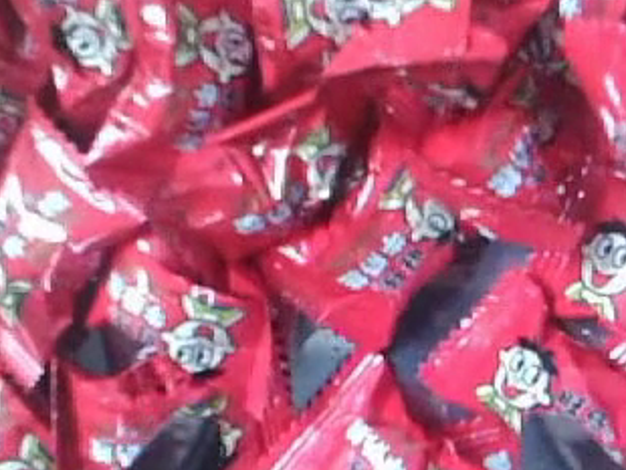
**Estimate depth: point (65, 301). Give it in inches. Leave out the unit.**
6.8

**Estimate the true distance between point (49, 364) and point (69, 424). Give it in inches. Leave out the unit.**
0.4

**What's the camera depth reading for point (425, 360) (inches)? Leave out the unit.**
6.9

